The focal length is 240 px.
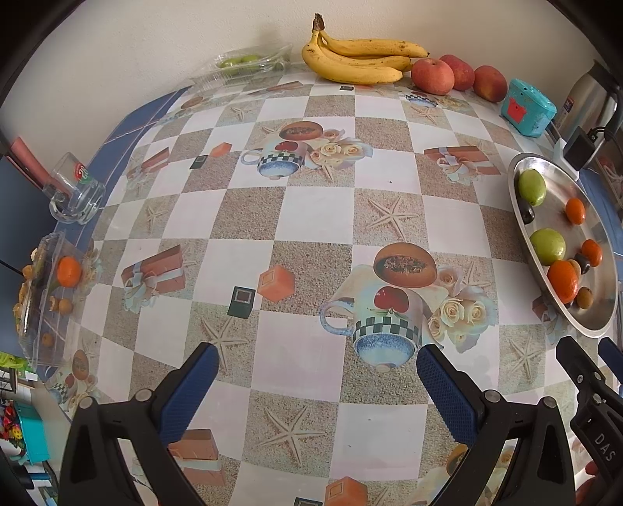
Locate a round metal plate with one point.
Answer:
(602, 308)

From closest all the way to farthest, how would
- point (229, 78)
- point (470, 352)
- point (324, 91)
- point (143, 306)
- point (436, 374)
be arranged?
point (436, 374) → point (470, 352) → point (143, 306) → point (324, 91) → point (229, 78)

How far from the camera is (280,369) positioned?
0.16m

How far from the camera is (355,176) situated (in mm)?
217

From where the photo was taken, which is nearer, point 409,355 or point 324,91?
point 409,355

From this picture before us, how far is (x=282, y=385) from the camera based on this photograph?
0.16 meters

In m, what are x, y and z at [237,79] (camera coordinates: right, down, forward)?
(-0.159, -0.394, 0.346)

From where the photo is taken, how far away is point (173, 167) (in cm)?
25.7

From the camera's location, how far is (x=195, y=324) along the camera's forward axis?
0.18 metres

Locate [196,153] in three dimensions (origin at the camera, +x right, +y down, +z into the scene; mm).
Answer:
(-158, -159, 259)

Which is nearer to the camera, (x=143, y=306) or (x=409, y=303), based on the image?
(x=409, y=303)

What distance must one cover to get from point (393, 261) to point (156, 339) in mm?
219

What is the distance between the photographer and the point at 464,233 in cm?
18.5

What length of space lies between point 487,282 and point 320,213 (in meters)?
0.16

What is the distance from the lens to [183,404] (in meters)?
0.07

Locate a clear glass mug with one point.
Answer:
(76,191)

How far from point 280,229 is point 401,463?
21.5cm

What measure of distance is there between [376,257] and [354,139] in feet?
0.48

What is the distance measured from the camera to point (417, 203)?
200 mm
